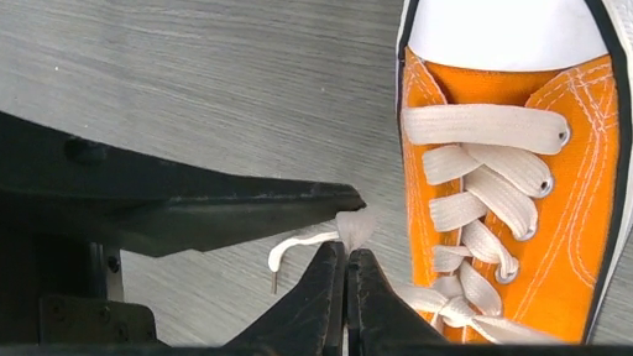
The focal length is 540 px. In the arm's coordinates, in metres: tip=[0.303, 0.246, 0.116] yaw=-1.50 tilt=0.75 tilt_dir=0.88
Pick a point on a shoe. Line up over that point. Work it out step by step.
Shoe: at (527, 74)
Spot straight below the gripper: (429, 198)
Offset right in the picture ≈ 0.027 m
Offset up in the picture ≈ 0.044 m
Picture right, in the arm's axes = (cos(yaw), sin(yaw)) = (cos(-1.50), sin(-1.50)) = (0.071, -0.997)
Picture up, in the arm's axes = (-sin(yaw), cos(yaw)) = (0.997, 0.071)
Move = offset right × picture right + offset up × picture up = 0.027 × (0.071, -0.997) + 0.044 × (0.997, 0.071) = (0.046, -0.024) m
Goal = tip + move = (0.303, 0.246) + (0.046, -0.024) = (0.349, 0.222) m
Length of the move = √(0.046² + (-0.024)²) = 0.052 m
Lined up already (within 0.02 m)? 0.052 ≥ 0.02, so no
